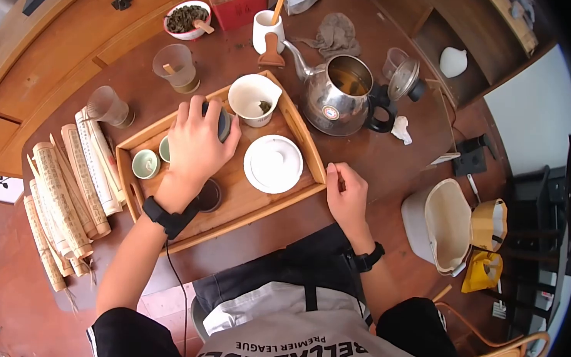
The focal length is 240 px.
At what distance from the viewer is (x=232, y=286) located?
1.633 feet

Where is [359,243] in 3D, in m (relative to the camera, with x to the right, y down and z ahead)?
(0.141, 0.116, 0.412)

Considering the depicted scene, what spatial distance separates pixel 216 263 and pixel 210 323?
0.631 ft

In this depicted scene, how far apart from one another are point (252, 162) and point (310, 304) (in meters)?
0.301

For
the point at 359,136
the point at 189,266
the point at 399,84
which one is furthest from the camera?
the point at 359,136

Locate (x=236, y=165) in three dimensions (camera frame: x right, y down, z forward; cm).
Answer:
(-9.2, -2.4, 44.1)

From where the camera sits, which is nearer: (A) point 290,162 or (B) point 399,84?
(B) point 399,84

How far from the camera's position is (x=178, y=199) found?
0.305 metres

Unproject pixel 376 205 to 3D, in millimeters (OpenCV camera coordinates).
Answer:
(418, 114, 1015)

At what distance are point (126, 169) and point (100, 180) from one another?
0.079 m

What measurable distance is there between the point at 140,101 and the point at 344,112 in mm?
438

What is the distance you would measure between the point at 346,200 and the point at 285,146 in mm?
136

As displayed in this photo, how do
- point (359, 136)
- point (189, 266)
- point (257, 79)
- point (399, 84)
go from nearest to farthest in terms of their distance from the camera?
point (399, 84) → point (257, 79) → point (189, 266) → point (359, 136)

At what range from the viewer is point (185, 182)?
12.19 inches

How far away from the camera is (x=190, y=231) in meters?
0.416

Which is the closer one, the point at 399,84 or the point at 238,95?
the point at 399,84

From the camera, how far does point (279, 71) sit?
47.3cm

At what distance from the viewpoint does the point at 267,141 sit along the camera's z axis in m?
0.386

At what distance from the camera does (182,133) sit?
302 millimetres

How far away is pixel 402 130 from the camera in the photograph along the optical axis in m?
0.459

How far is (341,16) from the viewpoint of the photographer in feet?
1.629

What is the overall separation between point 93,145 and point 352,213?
1.817 feet
